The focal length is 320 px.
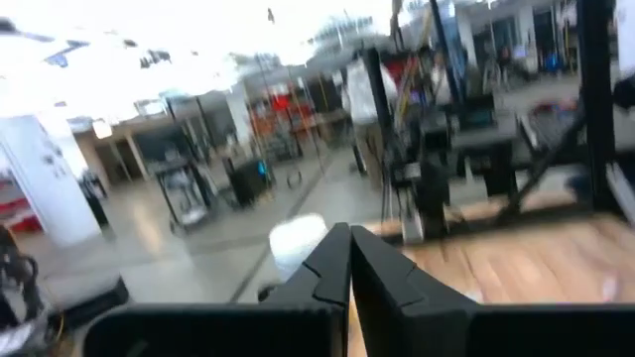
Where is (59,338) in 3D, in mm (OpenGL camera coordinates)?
(-1851, -1114, -2253)

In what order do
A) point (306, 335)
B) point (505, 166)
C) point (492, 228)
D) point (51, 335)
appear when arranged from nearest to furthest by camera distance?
point (306, 335)
point (492, 228)
point (505, 166)
point (51, 335)

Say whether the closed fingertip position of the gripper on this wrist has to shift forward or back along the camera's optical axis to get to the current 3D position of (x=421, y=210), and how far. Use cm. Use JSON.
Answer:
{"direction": "forward", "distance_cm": 69.2}

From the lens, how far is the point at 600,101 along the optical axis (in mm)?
611

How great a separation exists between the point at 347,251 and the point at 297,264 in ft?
1.490

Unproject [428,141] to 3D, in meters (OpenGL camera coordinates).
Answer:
(0.190, 0.071, -0.567)

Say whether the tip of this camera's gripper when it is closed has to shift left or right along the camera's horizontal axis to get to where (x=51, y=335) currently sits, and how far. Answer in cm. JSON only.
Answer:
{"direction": "left", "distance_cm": 192.8}

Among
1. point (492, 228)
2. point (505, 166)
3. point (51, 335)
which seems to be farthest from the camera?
point (51, 335)

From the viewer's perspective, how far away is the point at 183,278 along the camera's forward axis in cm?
263.4

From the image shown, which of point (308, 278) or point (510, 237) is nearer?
point (308, 278)

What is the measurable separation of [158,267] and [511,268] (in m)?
3.098

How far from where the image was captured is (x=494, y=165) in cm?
99.6

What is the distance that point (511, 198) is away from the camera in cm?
73.6

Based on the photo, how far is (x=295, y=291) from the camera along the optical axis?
0.063 metres

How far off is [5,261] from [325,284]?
317.7cm

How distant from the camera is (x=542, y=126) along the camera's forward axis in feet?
3.529

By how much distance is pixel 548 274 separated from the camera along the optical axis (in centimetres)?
57.7

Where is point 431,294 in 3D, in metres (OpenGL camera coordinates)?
(0.021, -0.022, -0.062)

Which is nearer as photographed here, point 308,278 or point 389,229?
point 308,278

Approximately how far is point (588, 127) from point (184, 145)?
3.615m

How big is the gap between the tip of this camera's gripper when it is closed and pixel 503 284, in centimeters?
60.3

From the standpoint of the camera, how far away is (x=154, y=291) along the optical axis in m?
2.572

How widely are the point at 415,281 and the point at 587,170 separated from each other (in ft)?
2.792

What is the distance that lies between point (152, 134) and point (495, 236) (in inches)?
138.75

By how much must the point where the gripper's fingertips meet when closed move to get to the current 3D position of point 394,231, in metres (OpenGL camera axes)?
(0.187, -0.114, -0.746)

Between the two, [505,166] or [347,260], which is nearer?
[347,260]

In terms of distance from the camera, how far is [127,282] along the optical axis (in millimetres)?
2850
